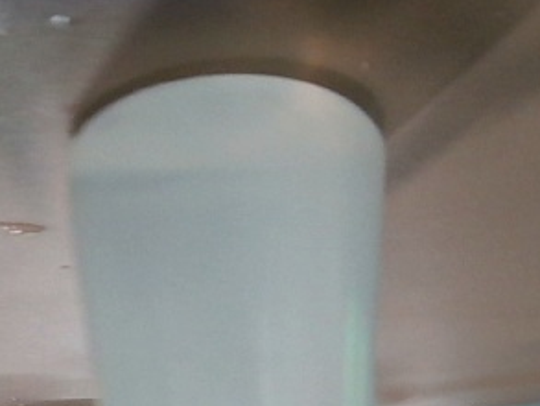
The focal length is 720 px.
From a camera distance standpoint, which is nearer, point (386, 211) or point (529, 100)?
point (529, 100)

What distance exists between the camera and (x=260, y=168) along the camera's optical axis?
140 mm

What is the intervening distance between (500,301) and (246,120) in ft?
0.854

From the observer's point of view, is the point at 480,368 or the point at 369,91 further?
the point at 480,368

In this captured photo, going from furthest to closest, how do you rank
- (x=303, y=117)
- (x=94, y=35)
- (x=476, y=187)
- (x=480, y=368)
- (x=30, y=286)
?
(x=480, y=368)
(x=30, y=286)
(x=476, y=187)
(x=303, y=117)
(x=94, y=35)

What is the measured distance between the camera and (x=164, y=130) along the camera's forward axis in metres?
0.141

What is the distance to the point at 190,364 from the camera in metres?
0.136

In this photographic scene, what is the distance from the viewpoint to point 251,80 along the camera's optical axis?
5.50 inches

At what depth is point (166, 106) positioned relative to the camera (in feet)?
0.464

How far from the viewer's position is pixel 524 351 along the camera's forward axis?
21.51 inches

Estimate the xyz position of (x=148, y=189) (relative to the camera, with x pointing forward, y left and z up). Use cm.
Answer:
(14.2, 2.4, 0.2)

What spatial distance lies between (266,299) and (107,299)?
1.35 inches

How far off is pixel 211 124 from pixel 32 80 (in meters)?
0.034

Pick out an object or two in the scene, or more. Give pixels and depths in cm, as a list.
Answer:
- bottle (222,394): 13.4 cm

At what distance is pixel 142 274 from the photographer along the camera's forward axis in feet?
0.465

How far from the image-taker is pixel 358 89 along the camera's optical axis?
0.148 metres

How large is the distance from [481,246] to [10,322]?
20.0cm

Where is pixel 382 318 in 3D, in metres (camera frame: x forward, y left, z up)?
(0.376, -0.059, -0.062)
